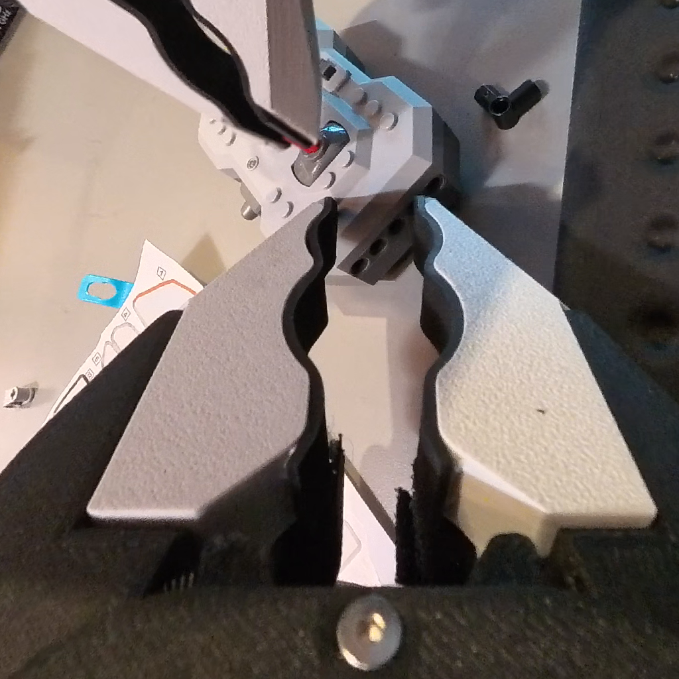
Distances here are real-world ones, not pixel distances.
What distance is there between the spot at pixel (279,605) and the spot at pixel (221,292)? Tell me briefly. Approximately 5.8 centimeters.
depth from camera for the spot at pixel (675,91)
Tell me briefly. About 11.5 centimeters.
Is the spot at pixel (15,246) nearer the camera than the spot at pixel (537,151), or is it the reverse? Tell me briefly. The spot at pixel (537,151), I think.
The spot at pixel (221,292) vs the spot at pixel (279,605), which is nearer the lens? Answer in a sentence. It's the spot at pixel (279,605).
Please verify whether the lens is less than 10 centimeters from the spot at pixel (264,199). no
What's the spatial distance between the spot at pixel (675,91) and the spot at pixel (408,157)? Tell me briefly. Close to 6.7 centimeters.
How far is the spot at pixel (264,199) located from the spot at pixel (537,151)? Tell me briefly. roughly 8.7 centimeters
